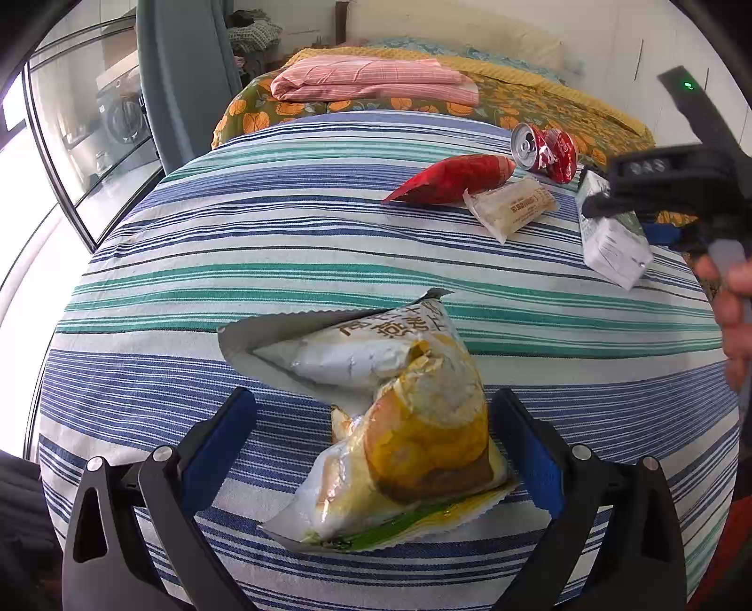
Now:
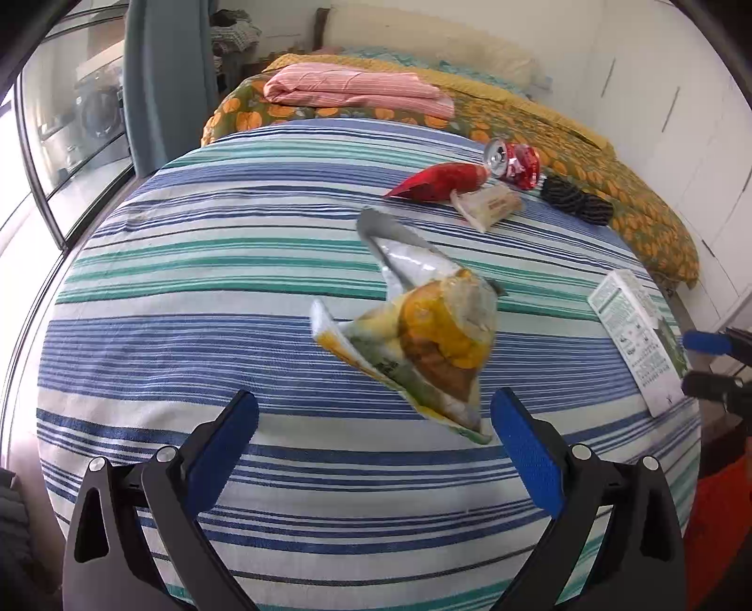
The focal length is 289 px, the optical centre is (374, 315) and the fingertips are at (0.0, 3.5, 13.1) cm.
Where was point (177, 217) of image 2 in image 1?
[161, 240]
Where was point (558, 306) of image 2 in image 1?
[592, 341]
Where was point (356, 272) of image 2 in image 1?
[331, 307]
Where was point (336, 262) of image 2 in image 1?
[310, 294]
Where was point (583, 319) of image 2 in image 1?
[623, 358]
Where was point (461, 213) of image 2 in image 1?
[476, 217]
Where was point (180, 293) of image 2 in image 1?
[148, 332]
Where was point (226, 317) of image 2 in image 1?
[185, 362]
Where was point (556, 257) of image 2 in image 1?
[596, 270]
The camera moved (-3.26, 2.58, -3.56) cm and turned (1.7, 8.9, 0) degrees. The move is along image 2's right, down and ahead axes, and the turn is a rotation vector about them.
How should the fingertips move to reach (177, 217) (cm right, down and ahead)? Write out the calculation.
Match in image 1: (161, 240)
Lens distortion: too large to triangulate
Depth: about 18.5 cm
Right of the camera: about -16.0 cm
Down from the camera: about -8.0 cm
From the fingertips = (right, down, depth) - fingertips = (-16.0, -8.0, 18.5) - (0.0, 3.5, 13.1) = (-16.0, -11.5, 5.4) cm
Between the fingers? no
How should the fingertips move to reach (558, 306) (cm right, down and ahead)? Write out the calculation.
Match in image 1: (592, 341)
Lens distortion: too large to triangulate
Depth: about 18.6 cm
Right of the camera: about 13.9 cm
Down from the camera: about -0.7 cm
From the fingertips = (right, down, depth) - fingertips = (13.9, -0.7, 18.6) - (0.0, 3.5, 13.1) = (13.9, -4.2, 5.5) cm
Between the fingers? no
